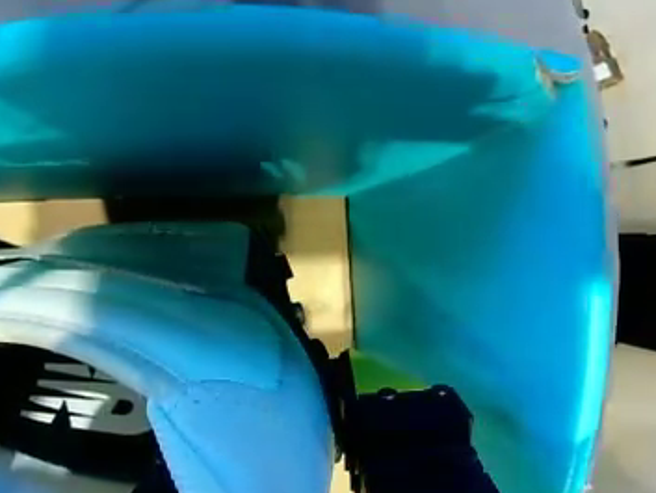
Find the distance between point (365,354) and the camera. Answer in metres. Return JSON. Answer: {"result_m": 0.178}
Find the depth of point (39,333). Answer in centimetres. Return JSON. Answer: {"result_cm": 7.5}
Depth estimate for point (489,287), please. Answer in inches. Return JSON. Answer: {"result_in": 3.6}
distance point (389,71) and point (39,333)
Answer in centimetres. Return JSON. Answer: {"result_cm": 9.6}
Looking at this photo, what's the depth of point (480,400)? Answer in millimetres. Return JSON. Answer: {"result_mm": 96}
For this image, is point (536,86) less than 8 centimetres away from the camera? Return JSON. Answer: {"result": true}
